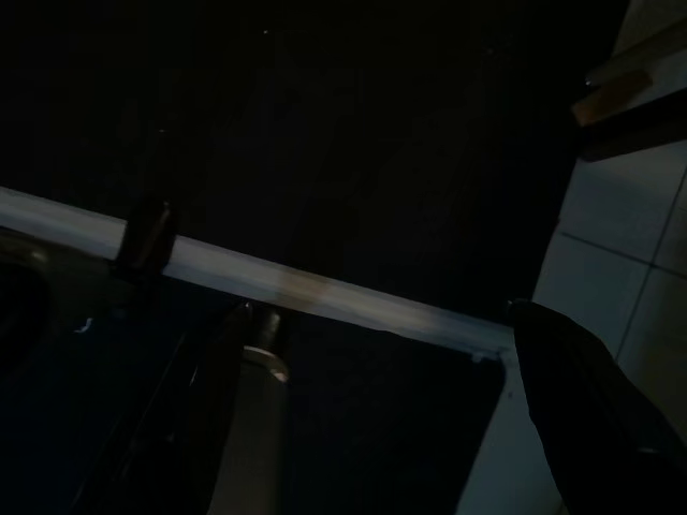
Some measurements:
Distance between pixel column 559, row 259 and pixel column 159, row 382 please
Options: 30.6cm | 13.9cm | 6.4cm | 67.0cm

67.0cm

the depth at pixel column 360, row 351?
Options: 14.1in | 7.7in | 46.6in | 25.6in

25.6in

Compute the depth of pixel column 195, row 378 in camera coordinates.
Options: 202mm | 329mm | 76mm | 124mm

76mm

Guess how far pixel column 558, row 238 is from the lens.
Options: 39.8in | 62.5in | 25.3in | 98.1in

25.3in

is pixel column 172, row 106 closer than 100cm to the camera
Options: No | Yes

Yes

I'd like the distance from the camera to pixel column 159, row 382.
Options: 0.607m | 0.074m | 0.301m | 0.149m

0.074m

